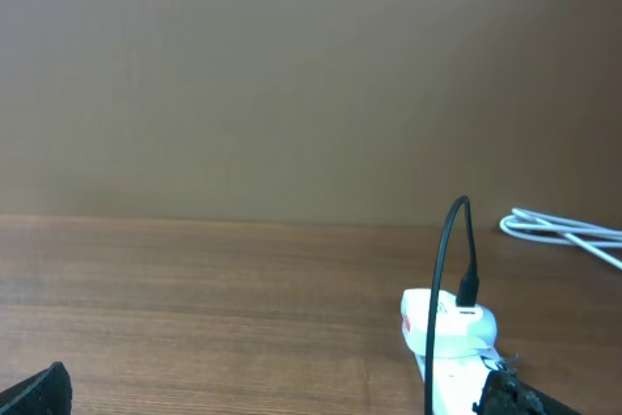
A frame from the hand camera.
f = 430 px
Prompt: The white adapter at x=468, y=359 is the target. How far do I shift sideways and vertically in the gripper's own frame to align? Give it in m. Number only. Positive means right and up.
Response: (0.151, -0.158)

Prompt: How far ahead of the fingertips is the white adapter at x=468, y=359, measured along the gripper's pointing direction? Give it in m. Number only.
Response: 0.193

